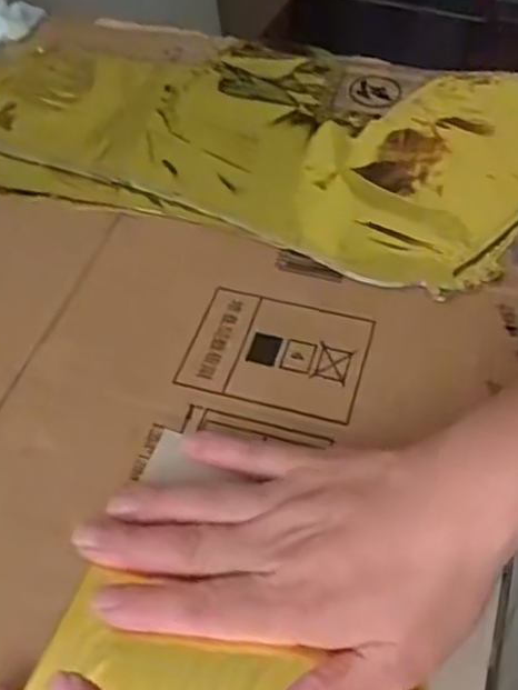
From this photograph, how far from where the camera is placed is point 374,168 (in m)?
0.432

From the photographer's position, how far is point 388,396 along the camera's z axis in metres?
0.346

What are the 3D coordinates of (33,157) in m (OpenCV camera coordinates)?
(-0.145, -0.123, 0.474)

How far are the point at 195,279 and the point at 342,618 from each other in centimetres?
20.5

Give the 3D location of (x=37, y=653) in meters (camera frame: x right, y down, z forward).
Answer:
(-0.087, 0.123, 0.303)

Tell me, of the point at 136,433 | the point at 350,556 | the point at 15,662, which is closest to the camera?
the point at 350,556

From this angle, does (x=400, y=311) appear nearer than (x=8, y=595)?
No

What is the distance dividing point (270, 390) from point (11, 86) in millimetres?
321

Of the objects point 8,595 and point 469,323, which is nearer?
point 8,595

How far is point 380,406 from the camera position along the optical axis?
0.343 metres

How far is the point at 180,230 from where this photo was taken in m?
0.426

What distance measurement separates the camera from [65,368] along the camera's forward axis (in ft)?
1.220

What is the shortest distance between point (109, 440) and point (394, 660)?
0.164 m

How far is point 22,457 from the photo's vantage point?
0.339m

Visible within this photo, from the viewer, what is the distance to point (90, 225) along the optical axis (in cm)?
43.5

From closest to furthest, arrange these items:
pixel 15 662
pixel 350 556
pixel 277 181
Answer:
1. pixel 350 556
2. pixel 15 662
3. pixel 277 181

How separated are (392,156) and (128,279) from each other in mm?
180

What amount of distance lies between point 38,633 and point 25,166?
0.290m

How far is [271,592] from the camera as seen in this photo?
28.0 cm

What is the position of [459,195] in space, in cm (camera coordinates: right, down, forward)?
(12.4, -9.3, 42.3)

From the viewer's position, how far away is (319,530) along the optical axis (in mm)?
280

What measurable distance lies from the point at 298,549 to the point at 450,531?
60 mm

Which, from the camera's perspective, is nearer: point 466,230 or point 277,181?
point 466,230
